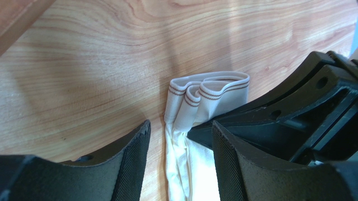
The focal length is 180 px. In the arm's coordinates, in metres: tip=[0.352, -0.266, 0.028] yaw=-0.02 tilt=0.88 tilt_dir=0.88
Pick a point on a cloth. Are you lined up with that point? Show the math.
Cloth: pixel (197, 100)
Going straight down, the gripper lands at: (173, 121)
Offset right in the image ≈ 0.010 m
Offset up in the image ≈ 0.021 m
Image right, in the arm's axes = (cos(yaw), sin(yaw)) = (cos(-0.02), sin(-0.02)) = (1.000, -0.020)
Image up, in the arm's axes = (-sin(yaw), cos(yaw)) = (0.020, 1.000)
Move = offset right · image right + offset up · image up = 0.010 · (1.000, -0.020) + 0.021 · (0.020, 1.000) = (0.010, 0.021) m
Goal = tip + move = (0.352, -0.266) + (0.010, 0.021) = (0.362, -0.245) m
Distance to move = √(0.010² + 0.021²) = 0.023 m
Lined up (within 0.02 m)? 0.023 ≥ 0.02, so no
